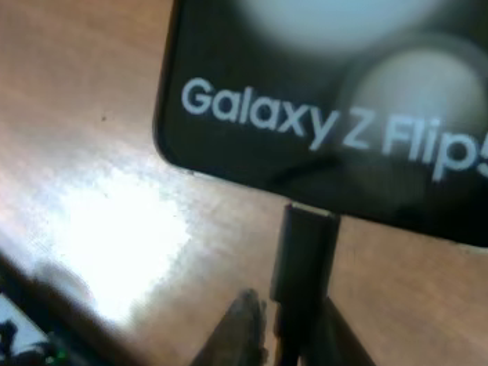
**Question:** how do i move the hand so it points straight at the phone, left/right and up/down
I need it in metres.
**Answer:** The planar move that aligns the end effector with the phone is 0.014 m to the right and 0.059 m up.

